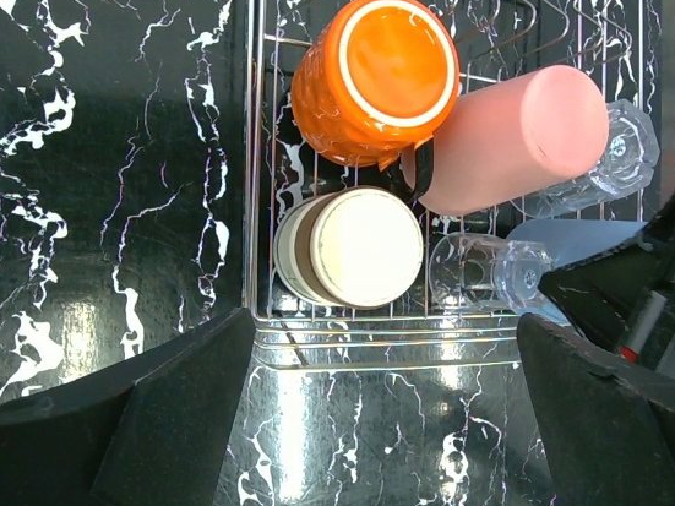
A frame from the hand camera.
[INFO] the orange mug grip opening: 3.2 inches
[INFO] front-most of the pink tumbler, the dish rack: the pink tumbler
